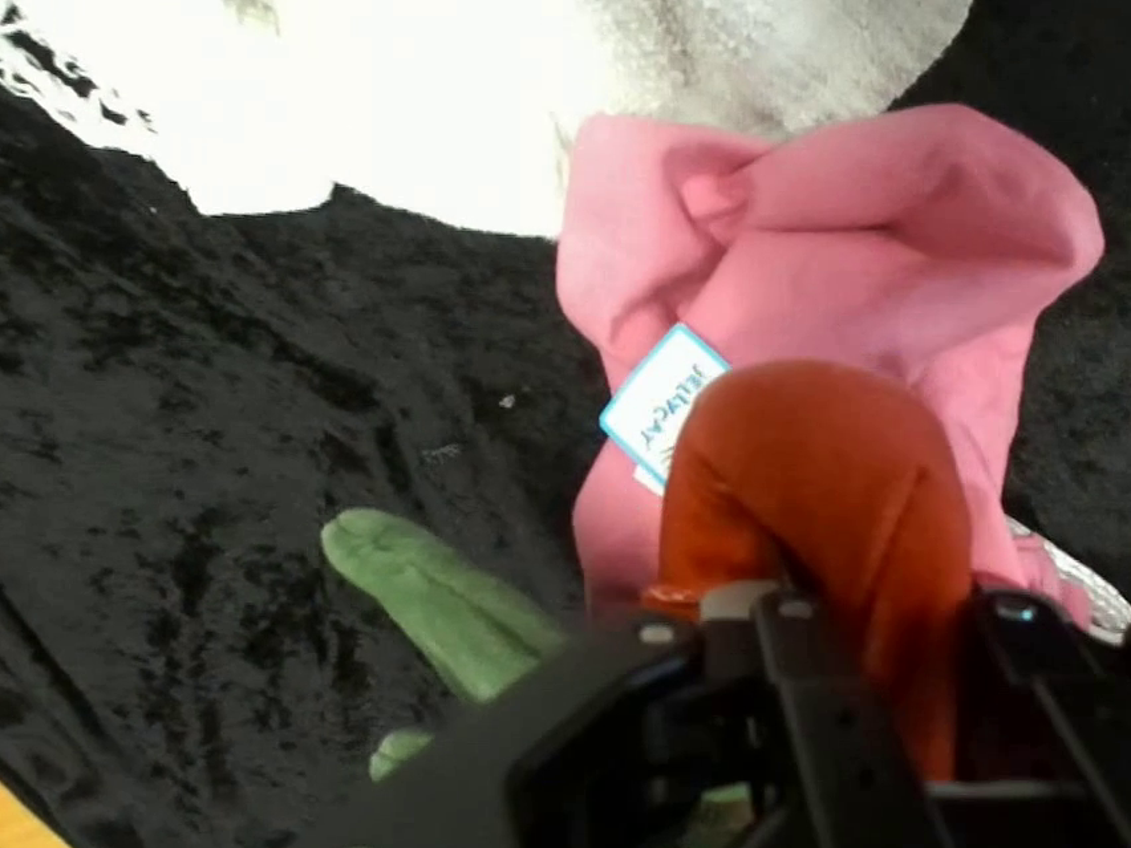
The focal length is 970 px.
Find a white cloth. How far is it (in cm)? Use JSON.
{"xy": [400, 76], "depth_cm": 24.3}
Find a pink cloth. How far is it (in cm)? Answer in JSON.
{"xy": [872, 246], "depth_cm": 24.7}
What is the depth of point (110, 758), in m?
0.381
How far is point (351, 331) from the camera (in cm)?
30.0
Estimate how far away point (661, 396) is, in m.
0.255
